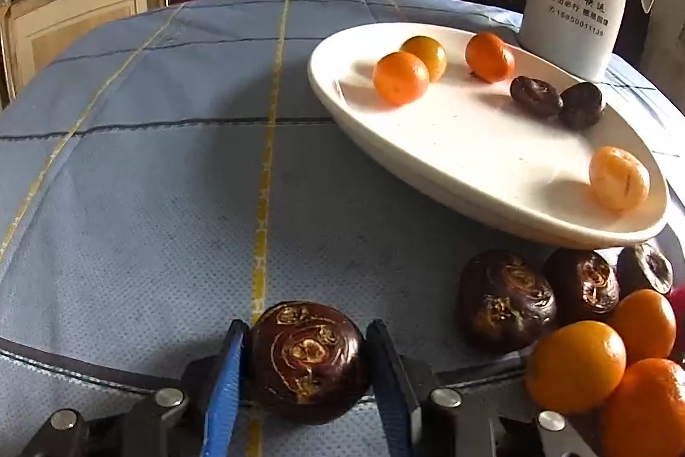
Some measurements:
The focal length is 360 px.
Query: How much is the width of the dark fruit at <306, 369>, in cm? Tell me briefly.
Result: About 3.6 centimeters across.
Query: Work out whether the white plate or the dark fruit at <306, 369> is the more distant one. Tell me briefly.
Result: It would be the white plate.
